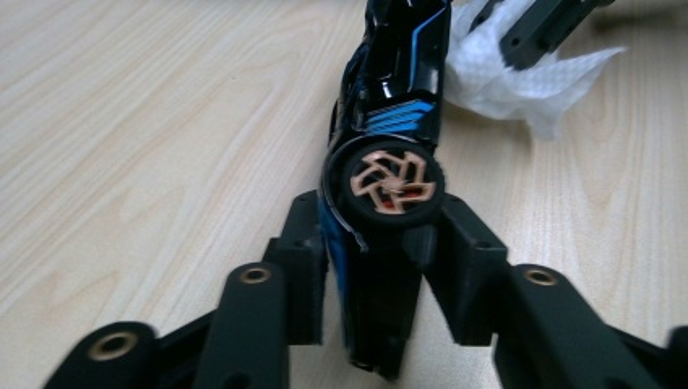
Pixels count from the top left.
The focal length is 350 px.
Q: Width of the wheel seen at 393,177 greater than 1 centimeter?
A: yep
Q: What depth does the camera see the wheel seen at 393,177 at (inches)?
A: The depth is 3.1 inches.
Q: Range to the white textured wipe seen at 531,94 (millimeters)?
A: Roughly 128 millimeters from the viewpoint.
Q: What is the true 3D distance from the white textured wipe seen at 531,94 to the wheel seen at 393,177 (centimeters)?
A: They're about 8.2 centimeters apart.
